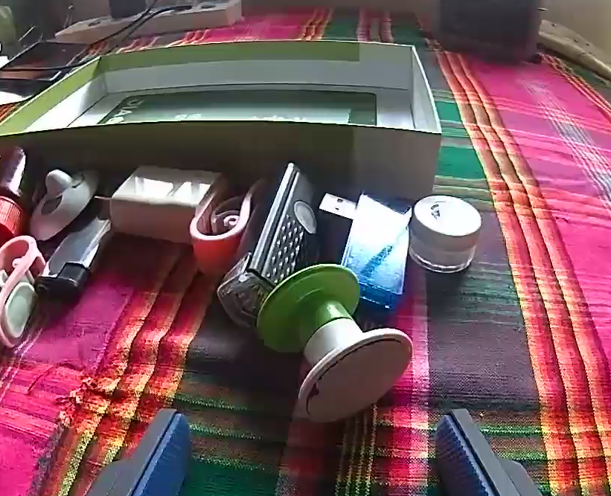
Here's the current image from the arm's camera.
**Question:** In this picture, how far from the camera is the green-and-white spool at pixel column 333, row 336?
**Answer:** 4.5 in.

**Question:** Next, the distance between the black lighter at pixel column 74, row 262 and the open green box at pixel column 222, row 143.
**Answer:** 3.2 in.

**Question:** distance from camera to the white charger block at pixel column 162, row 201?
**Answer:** 6.9 in.

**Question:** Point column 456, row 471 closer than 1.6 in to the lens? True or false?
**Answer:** False.

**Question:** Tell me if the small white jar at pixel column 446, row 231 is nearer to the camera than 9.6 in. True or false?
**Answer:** True.

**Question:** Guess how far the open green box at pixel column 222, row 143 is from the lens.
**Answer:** 7.8 in.

